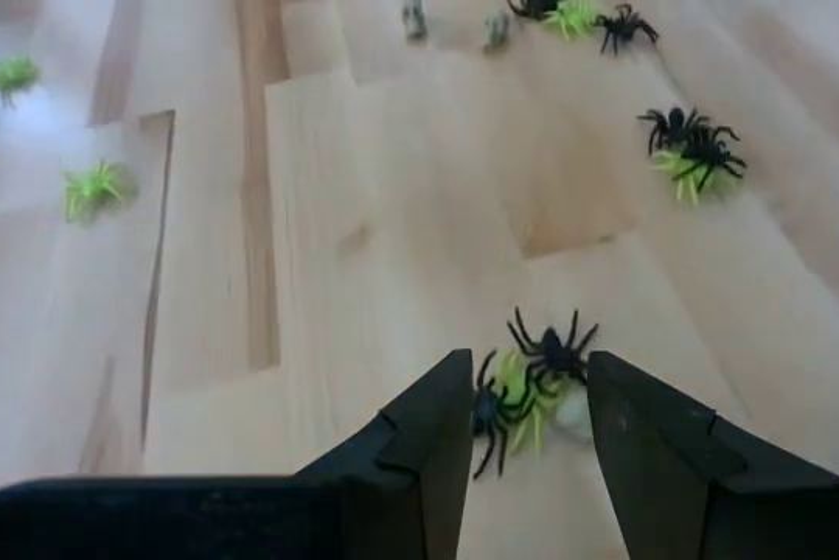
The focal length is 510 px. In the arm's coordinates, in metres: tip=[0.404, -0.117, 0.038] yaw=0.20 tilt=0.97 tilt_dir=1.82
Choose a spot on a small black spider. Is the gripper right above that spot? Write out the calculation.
Small black spider: pixel (497, 414)
Where the gripper would land: (533, 436)
Error right in the picture ≈ -0.010 m
Error up in the picture ≈ 0.006 m
Picture right, in the arm's axes = (cos(yaw), sin(yaw)) = (cos(0.20), sin(0.20)) = (0.980, 0.199)
Picture up, in the arm's axes = (-sin(yaw), cos(yaw)) = (-0.199, 0.980)
Move = error right · picture right + error up · picture up = -0.010 · (0.980, 0.199) + 0.006 · (-0.199, 0.980) = (-0.011, 0.004) m
New position = tip + move = (0.404, -0.117) + (-0.011, 0.004) = (0.393, -0.113) m
Length of the move = √((-0.011)² + 0.004²) = 0.012 m
Lined up (within 0.02 m)? 0.012 < 0.02, so yes
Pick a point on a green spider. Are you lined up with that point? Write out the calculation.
Green spider: pixel (93, 189)
Where the gripper would land: (533, 436)
Error right in the picture ≈ -0.179 m
Error up in the picture ≈ 0.107 m
Picture right, in the arm's axes = (cos(yaw), sin(yaw)) = (cos(0.20), sin(0.20)) = (0.980, 0.199)
Picture up, in the arm's axes = (-sin(yaw), cos(yaw)) = (-0.199, 0.980)
Move = error right · picture right + error up · picture up = -0.179 · (0.980, 0.199) + 0.107 · (-0.199, 0.980) = (-0.197, 0.069) m
New position = tip + move = (0.404, -0.117) + (-0.197, 0.069) = (0.207, -0.048) m
Length of the move = √((-0.197)² + 0.069²) = 0.209 m
Lined up (within 0.02 m)? 0.209 ≥ 0.02, so no
